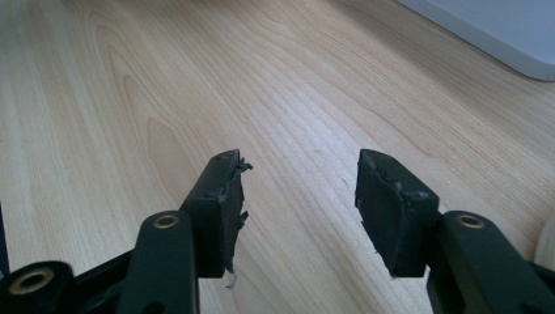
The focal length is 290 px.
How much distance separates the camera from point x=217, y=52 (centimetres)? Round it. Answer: Looks like 23 cm.
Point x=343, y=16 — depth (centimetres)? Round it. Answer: I'd say 22 cm.
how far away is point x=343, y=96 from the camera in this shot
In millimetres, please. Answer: Roughly 191 mm.
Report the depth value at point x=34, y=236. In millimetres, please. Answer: The camera is 194 mm from point x=34, y=236.
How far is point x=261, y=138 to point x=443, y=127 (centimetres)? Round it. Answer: Roughly 11 cm in a straight line.
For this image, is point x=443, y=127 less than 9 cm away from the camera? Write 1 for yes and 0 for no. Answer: 0
